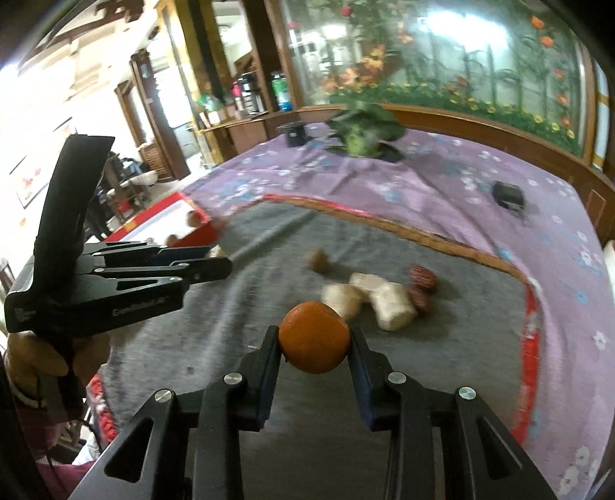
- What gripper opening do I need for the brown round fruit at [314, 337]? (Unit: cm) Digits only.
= 3
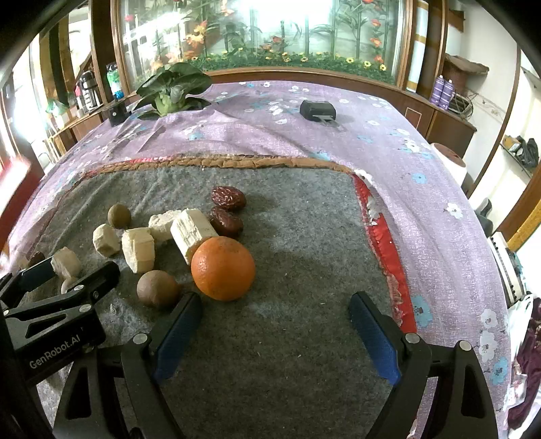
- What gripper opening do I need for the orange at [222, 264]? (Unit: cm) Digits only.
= 3
